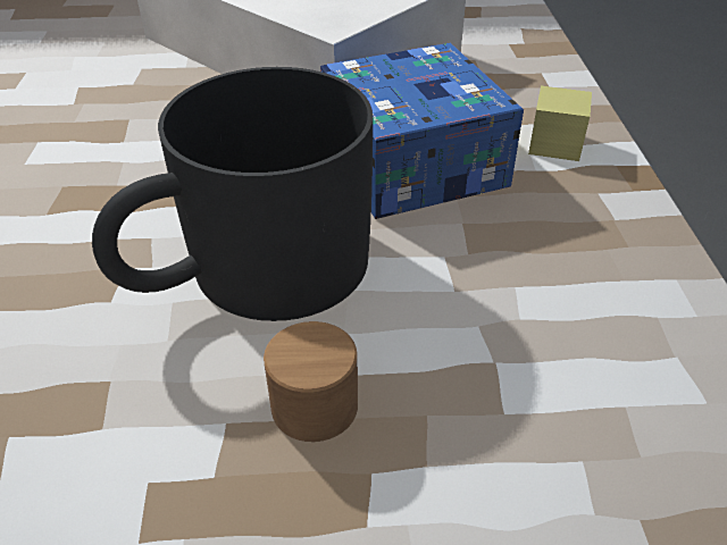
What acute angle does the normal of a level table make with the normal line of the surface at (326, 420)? About 90 deg
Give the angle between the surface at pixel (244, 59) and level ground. About 90 deg
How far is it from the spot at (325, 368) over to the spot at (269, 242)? About 0.062 meters
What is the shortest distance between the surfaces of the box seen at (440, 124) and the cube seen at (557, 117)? About 0.027 meters
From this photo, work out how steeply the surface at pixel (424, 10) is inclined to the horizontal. About 90 deg
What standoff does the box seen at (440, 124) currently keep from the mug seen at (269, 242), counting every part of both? About 0.012 meters
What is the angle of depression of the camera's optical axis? About 42 deg
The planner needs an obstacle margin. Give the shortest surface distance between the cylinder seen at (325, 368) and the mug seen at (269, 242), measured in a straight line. About 0.032 meters
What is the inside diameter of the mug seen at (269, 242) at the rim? About 0.088 meters
